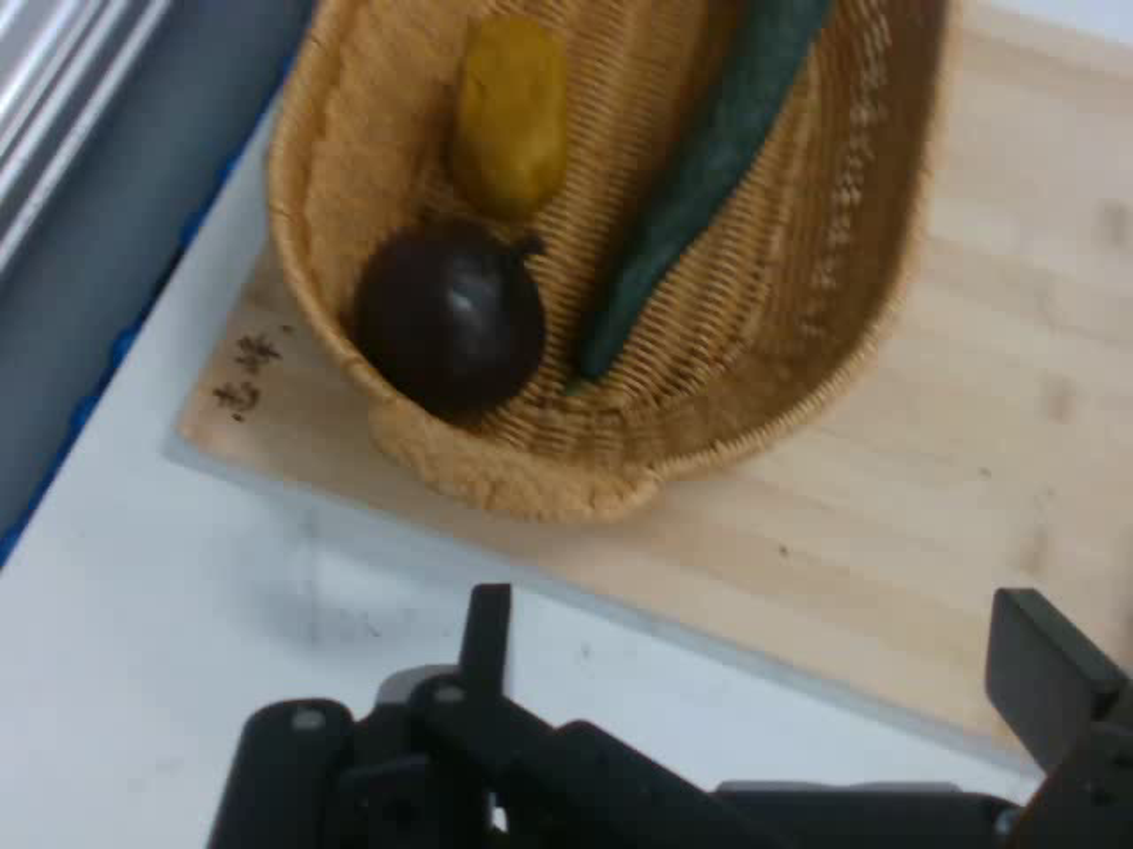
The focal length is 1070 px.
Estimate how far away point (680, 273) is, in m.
0.498
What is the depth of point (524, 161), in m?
0.452
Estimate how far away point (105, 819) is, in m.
0.427
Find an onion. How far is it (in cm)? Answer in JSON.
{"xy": [450, 319], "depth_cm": 41.5}
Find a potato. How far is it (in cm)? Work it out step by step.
Location: (510, 112)
Edge pixels: (454, 119), (567, 119)
Apparent span = 567 - 454 = 113 px
True span: about 4.9 cm
Distance = focal length * true span / apparent span = 1070 * 4.9 / 113 = 46.4 cm
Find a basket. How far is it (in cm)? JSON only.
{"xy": [443, 469], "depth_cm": 37.6}
